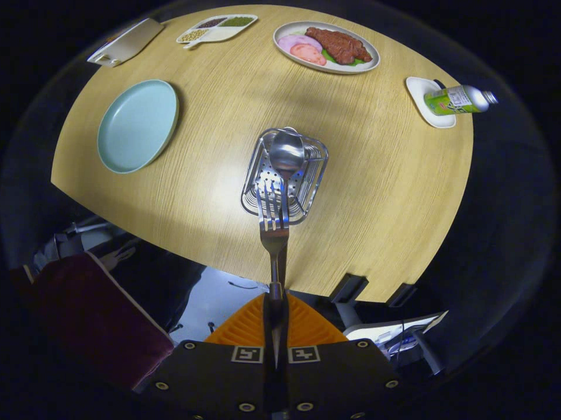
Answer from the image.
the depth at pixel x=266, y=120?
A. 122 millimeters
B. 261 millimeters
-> B.
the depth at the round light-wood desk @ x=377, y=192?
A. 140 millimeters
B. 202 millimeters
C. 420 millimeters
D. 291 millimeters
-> D.
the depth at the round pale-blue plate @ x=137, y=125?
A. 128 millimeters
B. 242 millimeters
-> B.
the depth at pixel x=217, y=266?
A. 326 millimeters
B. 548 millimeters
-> A.
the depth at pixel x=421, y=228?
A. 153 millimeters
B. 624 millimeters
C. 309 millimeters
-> C.
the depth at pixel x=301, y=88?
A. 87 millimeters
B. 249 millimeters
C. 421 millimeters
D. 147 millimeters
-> B.
